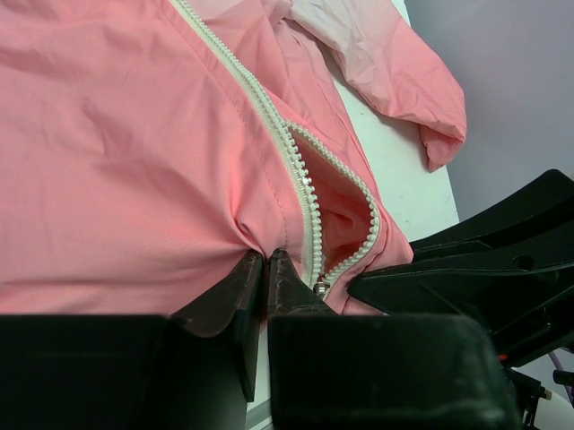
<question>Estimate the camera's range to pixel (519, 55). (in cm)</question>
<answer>54.9 cm</answer>
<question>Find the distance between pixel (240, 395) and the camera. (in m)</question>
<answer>0.078 m</answer>
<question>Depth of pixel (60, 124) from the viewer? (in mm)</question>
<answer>184 mm</answer>
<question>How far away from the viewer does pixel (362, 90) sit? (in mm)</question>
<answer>500 mm</answer>
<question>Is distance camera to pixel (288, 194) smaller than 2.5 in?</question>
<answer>No</answer>
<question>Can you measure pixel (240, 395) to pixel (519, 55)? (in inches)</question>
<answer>26.7 in</answer>
